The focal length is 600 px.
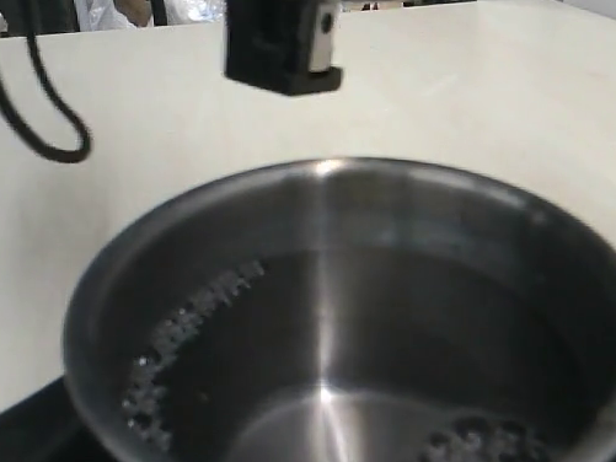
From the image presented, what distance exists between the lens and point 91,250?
234mm

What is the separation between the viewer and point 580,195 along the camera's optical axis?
0.258 m

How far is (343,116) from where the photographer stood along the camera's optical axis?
1.129 ft

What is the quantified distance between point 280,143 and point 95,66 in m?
0.196

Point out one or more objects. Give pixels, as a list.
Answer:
- cup (355,340)

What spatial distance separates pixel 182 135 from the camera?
0.326 metres

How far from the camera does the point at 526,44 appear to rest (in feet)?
1.524

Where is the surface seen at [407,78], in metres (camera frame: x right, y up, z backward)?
(0.067, 0.103, -0.400)

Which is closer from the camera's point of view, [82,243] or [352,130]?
[82,243]

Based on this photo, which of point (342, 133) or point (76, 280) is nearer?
point (76, 280)

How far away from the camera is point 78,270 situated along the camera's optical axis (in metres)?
0.222

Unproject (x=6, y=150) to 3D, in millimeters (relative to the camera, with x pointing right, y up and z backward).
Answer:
(-152, 41, -314)

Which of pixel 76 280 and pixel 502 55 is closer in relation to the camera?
pixel 76 280

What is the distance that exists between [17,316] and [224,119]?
174 mm

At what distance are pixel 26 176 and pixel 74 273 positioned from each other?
0.092m

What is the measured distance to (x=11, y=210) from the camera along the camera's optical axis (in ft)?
0.856

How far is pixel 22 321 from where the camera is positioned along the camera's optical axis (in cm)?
20.0

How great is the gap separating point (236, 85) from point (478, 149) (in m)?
0.172
